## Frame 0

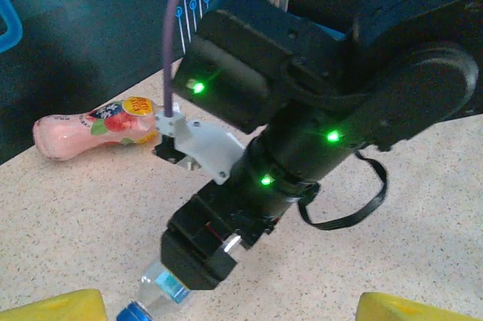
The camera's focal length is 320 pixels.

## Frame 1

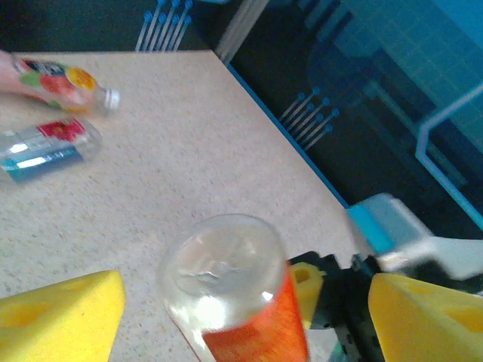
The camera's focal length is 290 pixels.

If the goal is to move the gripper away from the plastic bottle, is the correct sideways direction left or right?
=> right
